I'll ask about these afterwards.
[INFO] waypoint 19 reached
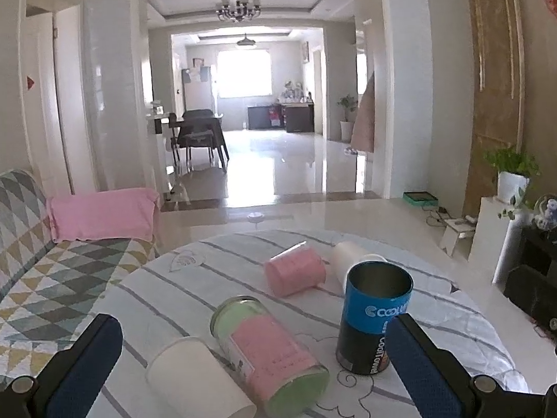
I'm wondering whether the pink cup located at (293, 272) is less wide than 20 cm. yes
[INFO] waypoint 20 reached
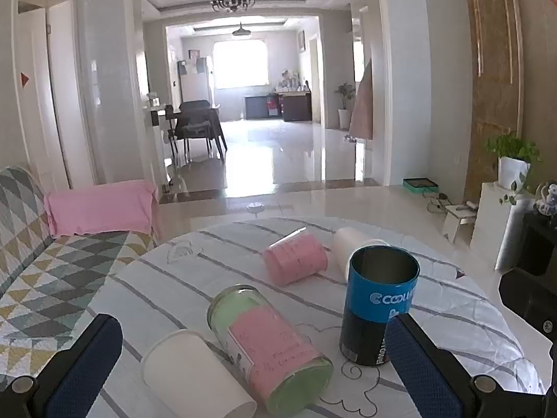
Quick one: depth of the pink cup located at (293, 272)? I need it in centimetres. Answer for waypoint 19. 42 cm
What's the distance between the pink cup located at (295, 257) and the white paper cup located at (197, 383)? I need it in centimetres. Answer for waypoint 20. 22 cm
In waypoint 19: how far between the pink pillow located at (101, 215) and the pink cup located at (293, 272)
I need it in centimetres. 129 cm
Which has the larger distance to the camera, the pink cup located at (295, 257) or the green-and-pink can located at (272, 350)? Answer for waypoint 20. the pink cup
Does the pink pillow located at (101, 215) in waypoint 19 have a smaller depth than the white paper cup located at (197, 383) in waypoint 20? no
